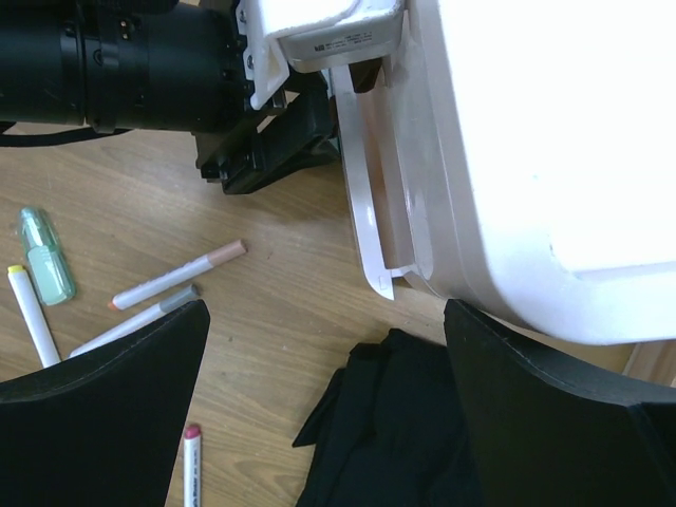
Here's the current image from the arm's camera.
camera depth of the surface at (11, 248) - 35.4cm
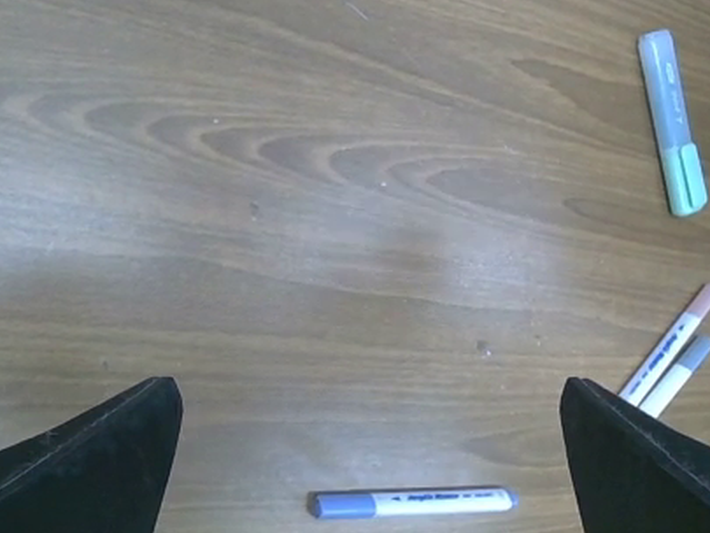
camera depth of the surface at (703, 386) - 46.3cm
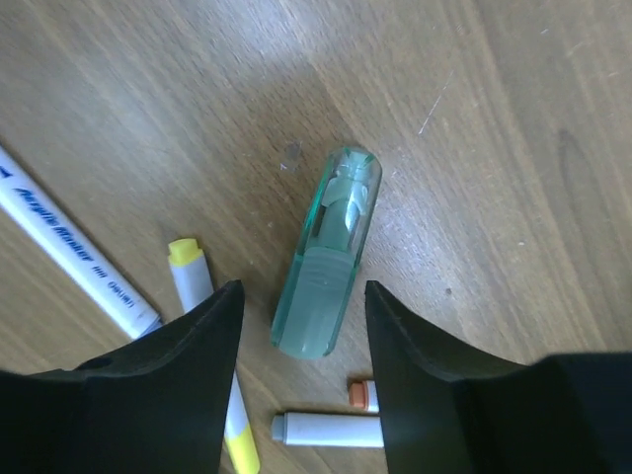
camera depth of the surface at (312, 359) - 17.5cm
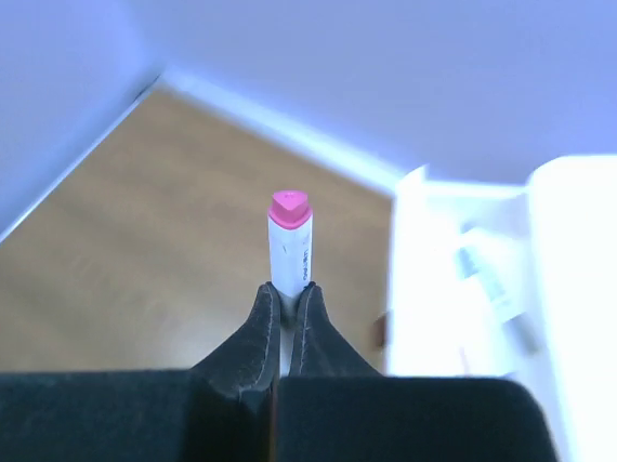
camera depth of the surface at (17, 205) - 66.5cm
